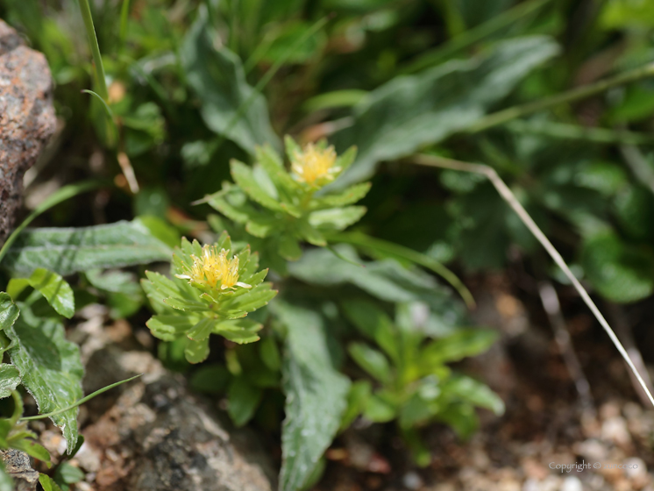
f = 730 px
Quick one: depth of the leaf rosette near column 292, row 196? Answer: Approximately 163 millimetres.
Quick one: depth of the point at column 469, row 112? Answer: Approximately 204 millimetres.
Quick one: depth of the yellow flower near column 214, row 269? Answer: Approximately 140 millimetres.
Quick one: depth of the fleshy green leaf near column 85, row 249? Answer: Approximately 162 millimetres.
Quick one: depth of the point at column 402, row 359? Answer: Approximately 200 millimetres.
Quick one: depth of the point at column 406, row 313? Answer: Approximately 204 millimetres.
